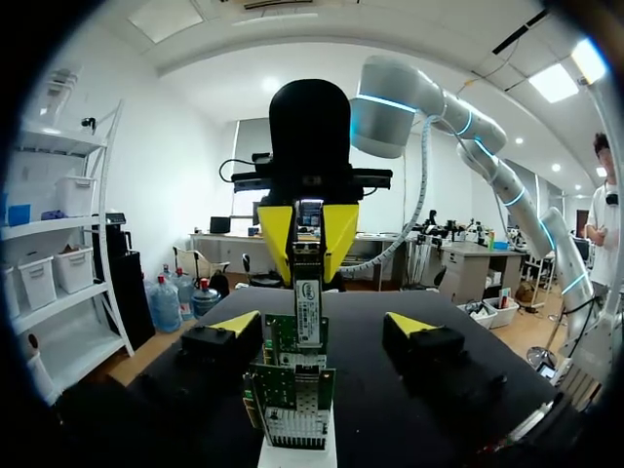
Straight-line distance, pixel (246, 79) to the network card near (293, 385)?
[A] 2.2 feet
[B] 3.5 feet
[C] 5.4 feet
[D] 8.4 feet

D

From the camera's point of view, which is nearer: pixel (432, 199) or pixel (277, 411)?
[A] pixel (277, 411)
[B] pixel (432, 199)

A

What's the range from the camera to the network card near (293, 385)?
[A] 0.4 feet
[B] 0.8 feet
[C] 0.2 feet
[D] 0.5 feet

A

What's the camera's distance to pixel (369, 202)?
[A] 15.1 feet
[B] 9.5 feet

B

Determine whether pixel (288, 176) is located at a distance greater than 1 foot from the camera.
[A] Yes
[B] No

B

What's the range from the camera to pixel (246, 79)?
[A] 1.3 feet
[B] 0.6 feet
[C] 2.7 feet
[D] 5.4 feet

D

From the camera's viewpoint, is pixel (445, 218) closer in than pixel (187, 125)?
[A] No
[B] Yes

A

